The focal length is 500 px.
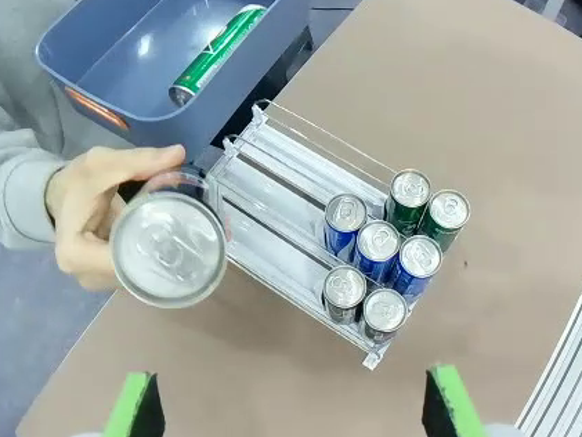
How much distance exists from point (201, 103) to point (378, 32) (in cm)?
52.5

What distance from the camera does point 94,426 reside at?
0.652 metres

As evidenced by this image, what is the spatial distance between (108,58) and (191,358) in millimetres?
423

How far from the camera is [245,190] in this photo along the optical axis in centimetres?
76.7

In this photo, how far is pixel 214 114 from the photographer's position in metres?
0.518

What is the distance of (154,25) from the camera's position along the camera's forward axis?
1.965 ft

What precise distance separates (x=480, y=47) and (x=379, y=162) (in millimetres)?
325

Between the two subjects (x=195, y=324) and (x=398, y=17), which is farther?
(x=398, y=17)

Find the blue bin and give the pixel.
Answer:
(279, 0)

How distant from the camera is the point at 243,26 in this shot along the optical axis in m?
0.539

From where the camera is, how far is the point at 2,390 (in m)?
1.531

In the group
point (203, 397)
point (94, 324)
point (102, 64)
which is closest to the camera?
point (102, 64)

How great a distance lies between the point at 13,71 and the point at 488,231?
707 millimetres

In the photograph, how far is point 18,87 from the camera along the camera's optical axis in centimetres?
56.1

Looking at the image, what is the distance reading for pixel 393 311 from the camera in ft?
1.853

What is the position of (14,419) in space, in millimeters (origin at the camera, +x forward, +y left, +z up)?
(1490, 990, -717)

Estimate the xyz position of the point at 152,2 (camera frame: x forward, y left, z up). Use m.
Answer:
(0.597, 0.182, 0.285)

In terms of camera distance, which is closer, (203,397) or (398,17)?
(203,397)
